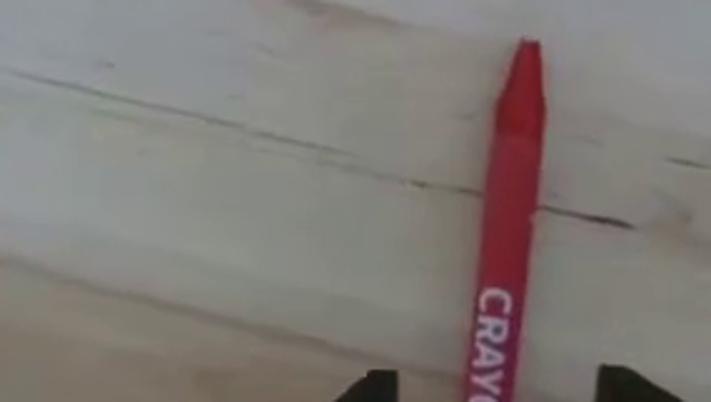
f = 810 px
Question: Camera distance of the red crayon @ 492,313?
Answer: 12.9cm

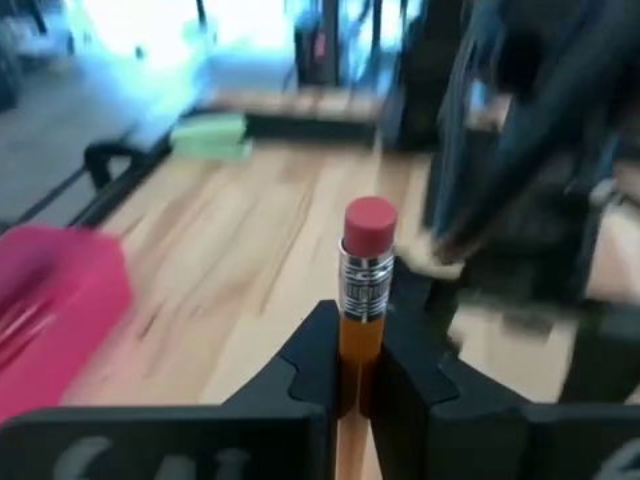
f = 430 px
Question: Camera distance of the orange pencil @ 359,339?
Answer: 7.7cm

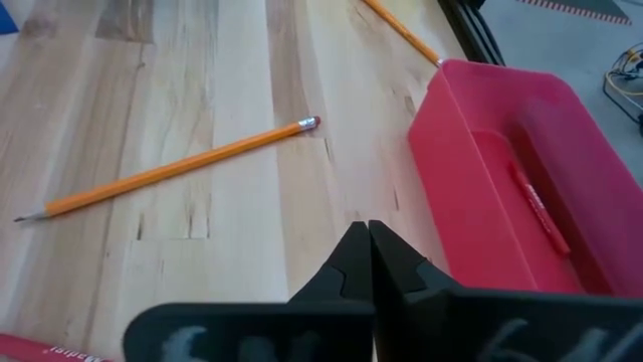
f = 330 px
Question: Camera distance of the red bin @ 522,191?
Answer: 27.9cm

